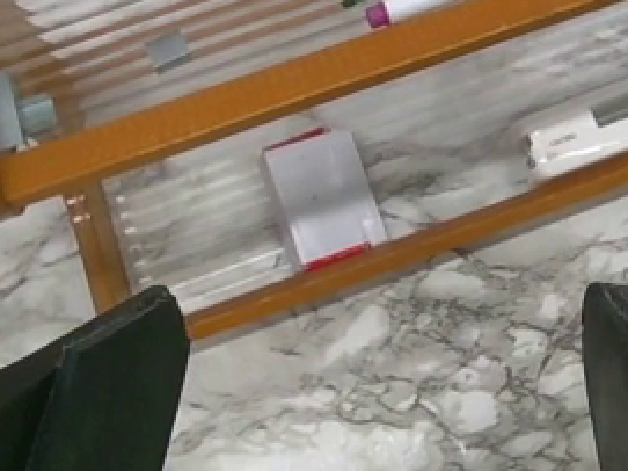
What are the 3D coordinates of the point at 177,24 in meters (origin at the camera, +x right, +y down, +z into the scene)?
(-0.055, -0.086, 0.376)

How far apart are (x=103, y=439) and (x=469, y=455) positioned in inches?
14.72

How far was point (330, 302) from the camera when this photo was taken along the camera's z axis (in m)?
0.496

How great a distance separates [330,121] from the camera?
52.6 centimetres

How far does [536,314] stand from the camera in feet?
1.572

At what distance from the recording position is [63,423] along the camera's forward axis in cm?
10.3

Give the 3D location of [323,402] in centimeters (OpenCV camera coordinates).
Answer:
(0.6, 8.6, 48.1)

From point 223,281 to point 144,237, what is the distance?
52mm

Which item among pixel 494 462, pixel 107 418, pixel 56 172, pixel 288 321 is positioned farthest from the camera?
pixel 288 321

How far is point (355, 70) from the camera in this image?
0.355 metres

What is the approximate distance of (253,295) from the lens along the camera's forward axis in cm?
47.8

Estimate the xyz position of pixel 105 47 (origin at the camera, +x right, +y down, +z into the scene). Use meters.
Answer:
(-0.084, -0.077, 0.379)

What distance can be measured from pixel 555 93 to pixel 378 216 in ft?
0.423

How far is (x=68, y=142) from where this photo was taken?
0.360m

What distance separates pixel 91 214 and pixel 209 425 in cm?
12.5

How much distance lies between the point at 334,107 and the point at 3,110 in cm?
20.8

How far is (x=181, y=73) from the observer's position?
0.369 meters

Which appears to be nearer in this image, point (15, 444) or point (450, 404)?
point (15, 444)

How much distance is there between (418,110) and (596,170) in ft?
0.359

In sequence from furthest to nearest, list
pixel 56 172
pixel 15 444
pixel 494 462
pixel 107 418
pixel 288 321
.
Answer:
pixel 288 321 > pixel 494 462 > pixel 56 172 > pixel 107 418 > pixel 15 444

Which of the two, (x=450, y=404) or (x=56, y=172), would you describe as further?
(x=450, y=404)

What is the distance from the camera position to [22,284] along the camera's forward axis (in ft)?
1.707

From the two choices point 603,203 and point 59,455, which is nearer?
point 59,455
